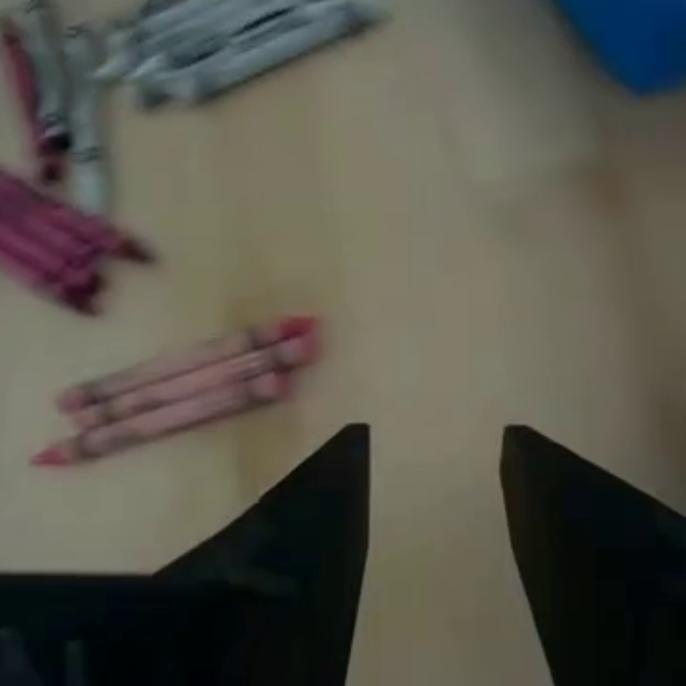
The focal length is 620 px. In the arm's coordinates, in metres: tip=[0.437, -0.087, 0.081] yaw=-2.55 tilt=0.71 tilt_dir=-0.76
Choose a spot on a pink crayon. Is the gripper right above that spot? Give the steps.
Pink crayon: at (263, 389)
Going straight down, the gripper lands at: (470, 502)
Offset right in the image ≈ -0.064 m
Offset up in the image ≈ 0.036 m
Image right, in the arm's axes = (cos(yaw), sin(yaw)) = (cos(-2.55), sin(-2.55)) = (-0.830, -0.558)
Image up, in the arm's axes = (-sin(yaw), cos(yaw)) = (0.558, -0.830)
Move = offset right * image right + offset up * image up = -0.064 * (-0.830, -0.558) + 0.036 * (0.558, -0.830) = (0.073, 0.006) m
New position = tip + move = (0.437, -0.087) + (0.073, 0.006) = (0.510, -0.081) m
Length of the move = sqrt(0.073^2 + 0.006^2) = 0.073 m
Lined up (within 0.02 m)? 0.073 >= 0.02, so no
